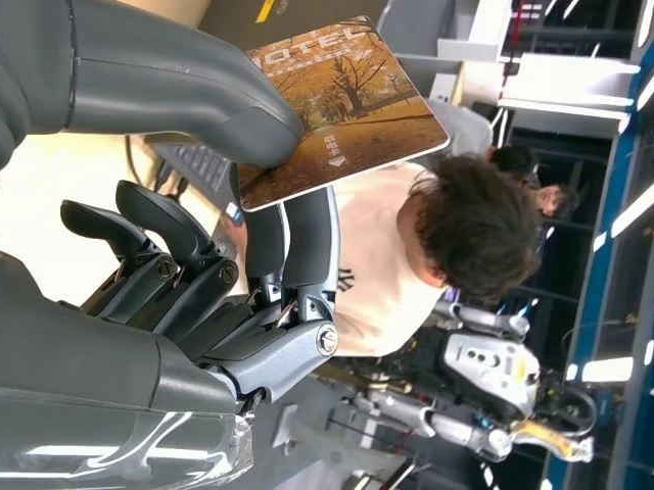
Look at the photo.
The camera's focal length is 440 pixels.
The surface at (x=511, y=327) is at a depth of 215 centimetres.
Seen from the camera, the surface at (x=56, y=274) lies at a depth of 42 centimetres.
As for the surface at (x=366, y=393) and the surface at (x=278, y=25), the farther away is the surface at (x=366, y=393).
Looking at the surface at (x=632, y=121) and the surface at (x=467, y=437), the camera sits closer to the surface at (x=467, y=437).
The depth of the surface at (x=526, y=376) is 193 centimetres.
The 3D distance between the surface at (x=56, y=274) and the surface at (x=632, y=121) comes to 684 centimetres.
